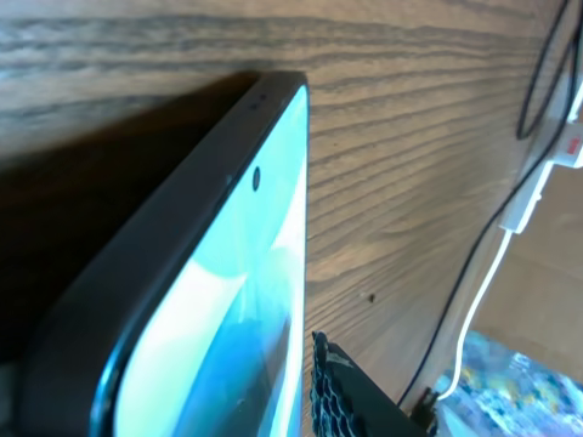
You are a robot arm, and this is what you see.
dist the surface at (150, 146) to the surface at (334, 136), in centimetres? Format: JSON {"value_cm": 6.2}
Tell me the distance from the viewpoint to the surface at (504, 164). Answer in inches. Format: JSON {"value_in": 15.4}
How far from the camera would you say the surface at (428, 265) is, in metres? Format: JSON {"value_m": 0.284}
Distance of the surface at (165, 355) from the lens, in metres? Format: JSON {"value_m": 0.048}
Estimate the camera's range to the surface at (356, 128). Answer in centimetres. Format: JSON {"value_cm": 12.3}
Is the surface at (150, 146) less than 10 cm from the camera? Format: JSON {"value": true}
